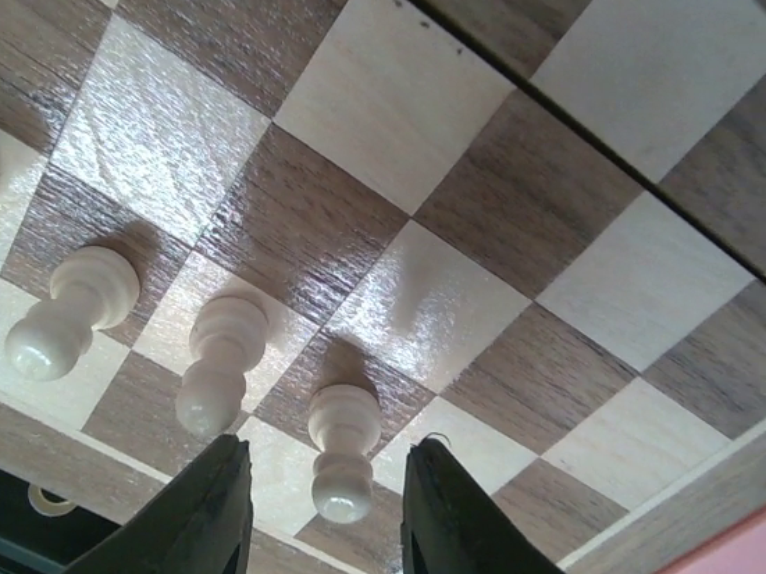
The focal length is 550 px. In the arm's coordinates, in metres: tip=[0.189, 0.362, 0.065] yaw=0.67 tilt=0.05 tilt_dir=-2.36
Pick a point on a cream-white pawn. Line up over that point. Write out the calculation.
Cream-white pawn: pixel (93, 287)
Going straight down, the gripper lands at: (340, 383)
Offset right in the picture ≈ -0.046 m
Offset up in the picture ≈ 0.026 m
Picture right, in the arm's axes = (cos(yaw), sin(yaw)) = (cos(0.67), sin(0.67)) = (0.784, 0.621)
Picture up, in the arm's axes = (-sin(yaw), cos(yaw)) = (-0.621, 0.784)
Move = offset right · picture right + offset up · picture up = -0.046 · (0.784, 0.621) + 0.026 · (-0.621, 0.784) = (-0.052, -0.008) m
Target = tip + move = (0.189, 0.362) + (-0.052, -0.008) = (0.137, 0.354) m
Length of the move = √((-0.052)² + (-0.008)²) = 0.053 m
Lined up before the move (within 0.02 m)? 0.053 ≥ 0.02, so no
